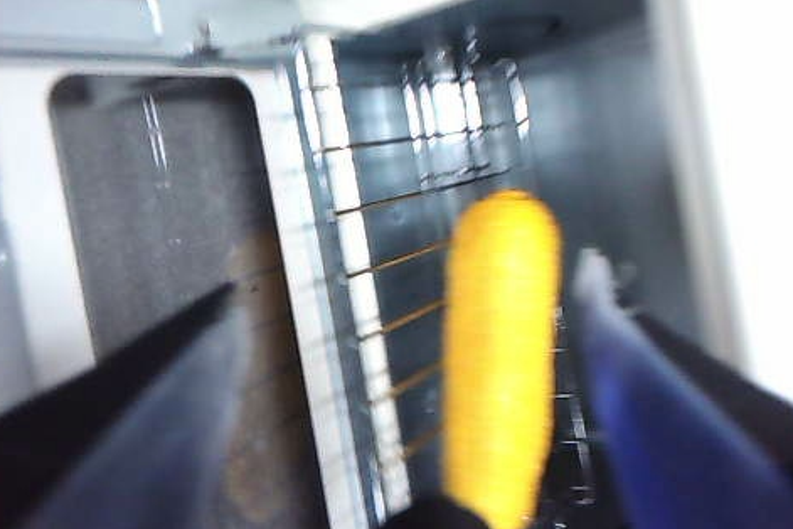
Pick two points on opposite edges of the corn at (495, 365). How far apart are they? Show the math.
True size ≈ 4.5 cm
Edge pixels: (441, 363), (554, 369)
Size in pixels = √((554 - 441)² + (369 - 363)²) = 113 px
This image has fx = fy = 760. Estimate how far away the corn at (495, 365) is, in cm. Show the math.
Depth = focal length × true size / size in pixels = 760 × 4.5 / 113 = 30.3 cm
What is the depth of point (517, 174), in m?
0.50
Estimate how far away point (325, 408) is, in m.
0.33
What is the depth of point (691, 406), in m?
0.09
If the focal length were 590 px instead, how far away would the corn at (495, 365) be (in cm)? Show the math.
Depth = focal length × true size / size in pixels = 590 × 4.5 / 113 = 23.5 cm
